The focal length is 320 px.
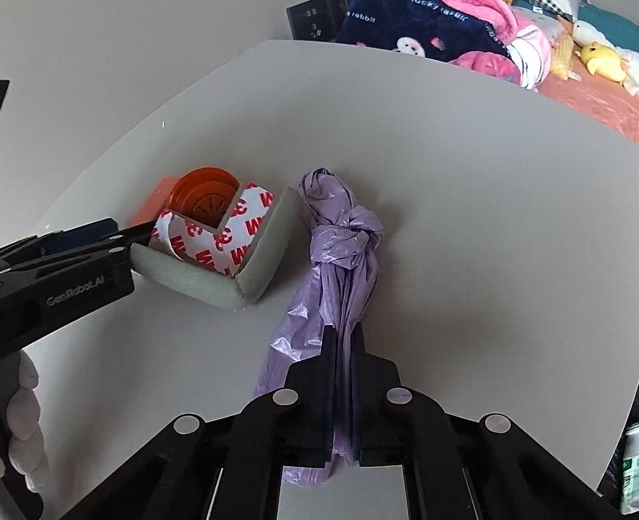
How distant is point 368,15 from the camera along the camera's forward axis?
1.238ft

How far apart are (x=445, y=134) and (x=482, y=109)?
0.05m

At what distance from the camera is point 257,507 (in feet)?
0.14

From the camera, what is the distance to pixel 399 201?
0.17 m

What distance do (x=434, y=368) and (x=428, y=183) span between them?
0.10m

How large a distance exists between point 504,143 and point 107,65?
0.40 metres

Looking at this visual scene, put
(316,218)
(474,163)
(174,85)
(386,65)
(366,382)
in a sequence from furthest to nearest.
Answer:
(174,85) → (386,65) → (474,163) → (316,218) → (366,382)

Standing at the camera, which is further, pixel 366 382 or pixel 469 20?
pixel 469 20

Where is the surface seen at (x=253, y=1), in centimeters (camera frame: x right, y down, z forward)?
(-10.1, -35.6, 32.4)

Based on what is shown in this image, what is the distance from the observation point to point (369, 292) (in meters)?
0.13

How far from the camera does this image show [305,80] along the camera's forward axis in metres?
0.27

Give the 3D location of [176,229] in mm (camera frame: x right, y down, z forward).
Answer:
(-64, -13, 131)

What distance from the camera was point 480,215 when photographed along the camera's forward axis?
6.00 inches

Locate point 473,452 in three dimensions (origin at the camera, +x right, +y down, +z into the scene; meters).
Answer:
(0.036, 0.047, 0.060)

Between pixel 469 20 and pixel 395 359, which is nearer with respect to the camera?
pixel 395 359

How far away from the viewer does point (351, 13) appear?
0.39m

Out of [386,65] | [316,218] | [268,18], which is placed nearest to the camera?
[316,218]

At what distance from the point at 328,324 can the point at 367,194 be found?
0.09 metres

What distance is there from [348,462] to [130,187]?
26.7 cm

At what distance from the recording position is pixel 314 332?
123 mm

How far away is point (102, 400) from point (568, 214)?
290 millimetres

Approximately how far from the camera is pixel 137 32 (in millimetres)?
248
